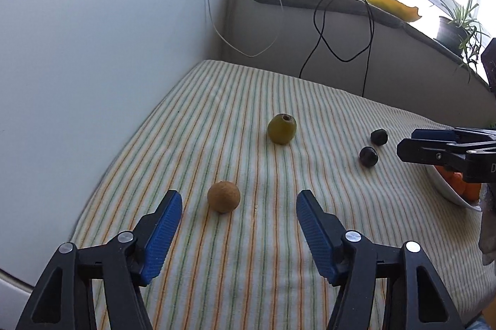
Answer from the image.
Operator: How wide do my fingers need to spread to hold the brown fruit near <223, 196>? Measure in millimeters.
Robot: About 25 mm.
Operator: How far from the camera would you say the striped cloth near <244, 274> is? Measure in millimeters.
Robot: Roughly 126 mm from the viewpoint.
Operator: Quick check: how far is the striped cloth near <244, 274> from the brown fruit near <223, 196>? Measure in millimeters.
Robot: I'd say 59 mm.
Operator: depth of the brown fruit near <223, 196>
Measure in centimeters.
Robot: It's roughly 15.4 cm from the lens.
